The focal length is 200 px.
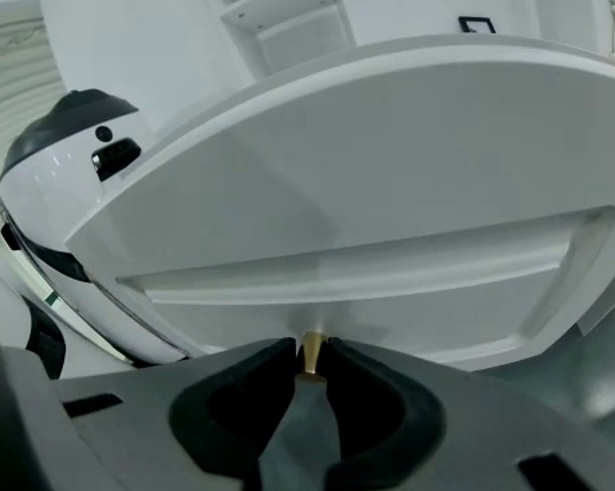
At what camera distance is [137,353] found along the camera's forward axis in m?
0.57

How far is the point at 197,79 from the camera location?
591mm

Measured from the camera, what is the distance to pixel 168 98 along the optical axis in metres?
0.65

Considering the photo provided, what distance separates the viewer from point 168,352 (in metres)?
0.55

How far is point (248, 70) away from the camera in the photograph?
0.40m

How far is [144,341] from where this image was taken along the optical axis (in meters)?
0.51

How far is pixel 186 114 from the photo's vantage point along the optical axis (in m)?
0.69

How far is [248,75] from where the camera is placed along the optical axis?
0.40 m

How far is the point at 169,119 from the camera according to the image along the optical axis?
0.71 metres
